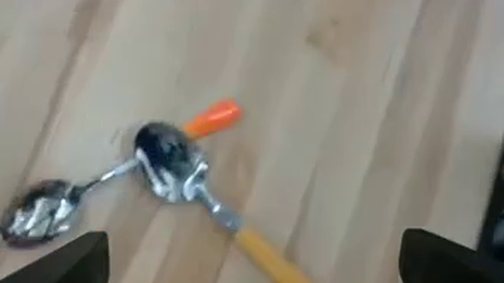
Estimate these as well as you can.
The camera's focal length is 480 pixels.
how far left-right is the spoon at (170, 155) relative to the hand
Answer in centimeters. 3.7 to the left
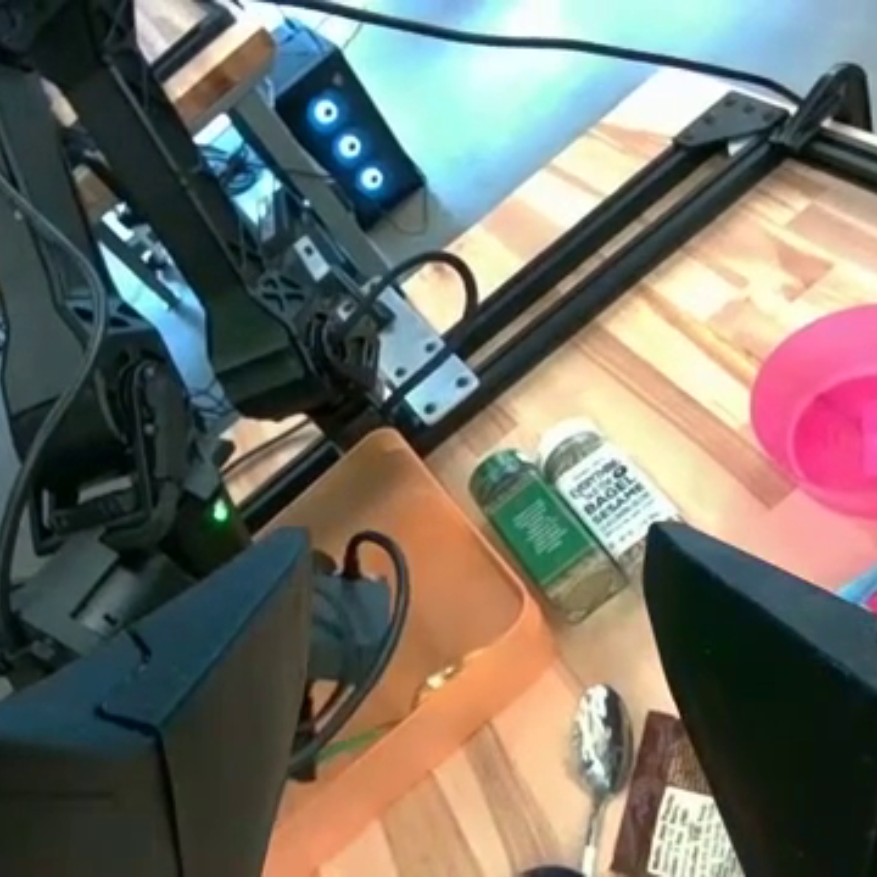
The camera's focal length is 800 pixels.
how far left-right is the brown food wrapper relative to the hand
Answer in centimeters. 10.8 to the right
